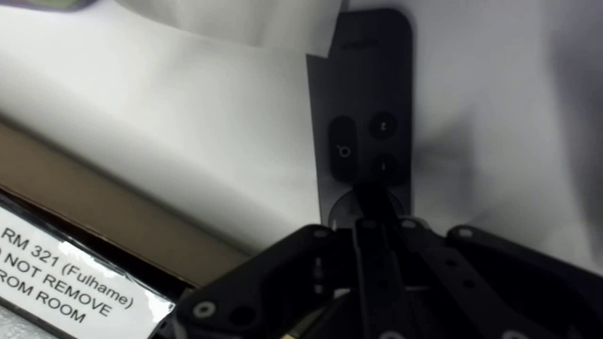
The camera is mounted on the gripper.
### Say whether the spot at pixel column 419, row 16 is located less than 360 millimetres from the camera that shot this. (yes/no)
yes

### How far do you reckon the spot at pixel column 463, row 191 is from the remote at pixel column 362, row 89 (millimetres)?
around 78 millimetres

### If I'm looking through this camera, how far away is the remote at pixel column 362, row 89 (millimetres)?
around 153 millimetres

### Camera-to-spot at pixel column 463, row 191 range (millimetres)?
around 179 millimetres

### Say the depth of the spot at pixel column 521, row 151. I need it in millimetres.
around 172 millimetres

### What is the distance between the spot at pixel column 465, row 214 and the spot at pixel column 338, row 211, measured point to point (millimetres)?
around 70 millimetres

### Find out if the spot at pixel column 401, row 130 is farther than 90 millimetres from the camera
(yes/no)
yes

